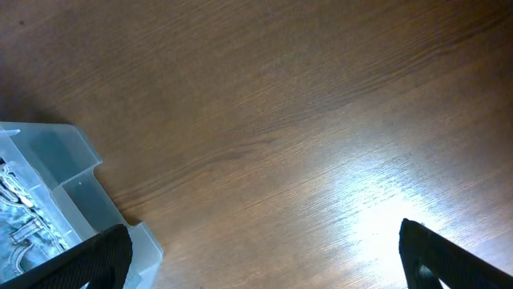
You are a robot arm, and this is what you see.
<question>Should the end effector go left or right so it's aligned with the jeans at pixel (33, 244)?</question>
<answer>Left, no doubt.</answer>
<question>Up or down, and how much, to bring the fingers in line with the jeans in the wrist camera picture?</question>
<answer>About 145 mm down.</answer>
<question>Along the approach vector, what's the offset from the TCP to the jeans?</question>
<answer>Still 136 mm.</answer>
